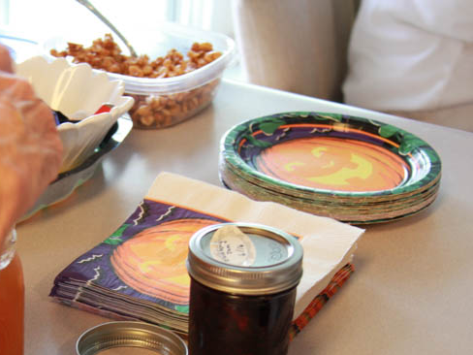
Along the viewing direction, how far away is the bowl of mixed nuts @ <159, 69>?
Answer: 129.4 centimetres.
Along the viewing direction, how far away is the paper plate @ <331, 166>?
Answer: 115.1 centimetres.
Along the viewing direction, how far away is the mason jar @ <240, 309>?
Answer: 85.6 centimetres.
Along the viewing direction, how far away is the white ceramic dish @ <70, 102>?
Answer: 120.4 centimetres.
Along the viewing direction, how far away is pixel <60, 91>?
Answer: 120.7 centimetres.
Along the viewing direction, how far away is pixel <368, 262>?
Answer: 104.2 centimetres.
